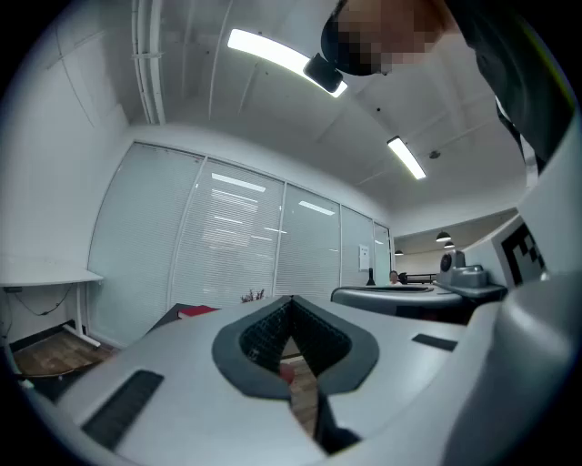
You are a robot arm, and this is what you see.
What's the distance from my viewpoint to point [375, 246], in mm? I'd estimate 2627 millimetres.
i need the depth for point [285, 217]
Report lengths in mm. Its depth is about 1698 millimetres.
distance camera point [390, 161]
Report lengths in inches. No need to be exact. Point [390, 161] sits about 97 inches away.
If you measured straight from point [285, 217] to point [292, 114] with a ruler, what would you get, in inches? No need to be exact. Roughly 69 inches in a straight line.
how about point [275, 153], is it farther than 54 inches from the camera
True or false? true
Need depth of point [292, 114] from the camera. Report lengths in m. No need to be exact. The camera is 1.85 metres from point [292, 114].
